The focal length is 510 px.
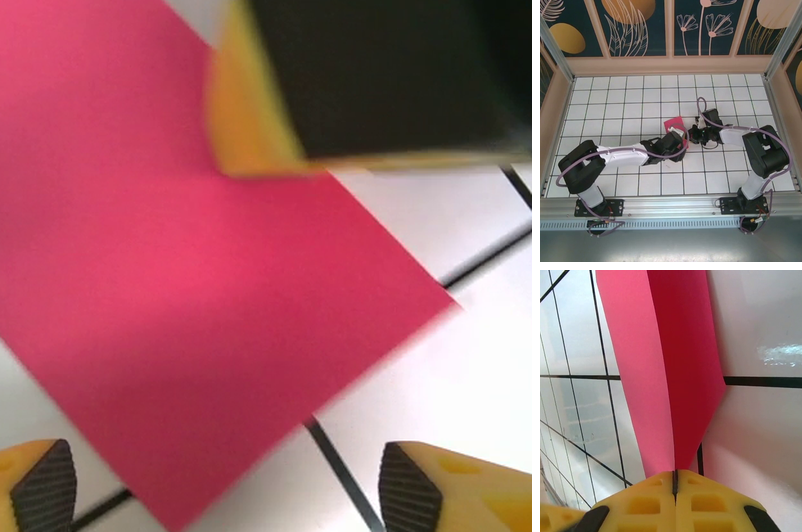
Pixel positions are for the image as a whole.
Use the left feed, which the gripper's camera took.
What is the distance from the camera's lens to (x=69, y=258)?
0.143 metres

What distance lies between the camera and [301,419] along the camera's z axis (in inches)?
5.64

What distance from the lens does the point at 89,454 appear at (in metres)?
0.133

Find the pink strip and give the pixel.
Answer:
(158, 238)

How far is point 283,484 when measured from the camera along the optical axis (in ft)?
0.458

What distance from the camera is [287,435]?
0.465 feet

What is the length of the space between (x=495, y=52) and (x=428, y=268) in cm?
9.9

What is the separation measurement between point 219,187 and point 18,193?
2.35 inches

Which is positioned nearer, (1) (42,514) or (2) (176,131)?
(1) (42,514)

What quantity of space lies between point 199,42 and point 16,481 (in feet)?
0.462

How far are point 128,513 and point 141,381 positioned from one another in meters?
0.035

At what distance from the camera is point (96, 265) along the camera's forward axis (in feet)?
0.473

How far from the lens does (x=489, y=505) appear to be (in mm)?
72

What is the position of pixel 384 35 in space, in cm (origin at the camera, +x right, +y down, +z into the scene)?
(1.7, -3.3, 7.6)

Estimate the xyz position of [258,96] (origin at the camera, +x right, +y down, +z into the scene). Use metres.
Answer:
(-0.001, -0.030, 0.092)

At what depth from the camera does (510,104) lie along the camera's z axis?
0.228ft

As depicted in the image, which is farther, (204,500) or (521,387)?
(521,387)

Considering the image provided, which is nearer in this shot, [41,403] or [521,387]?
[41,403]
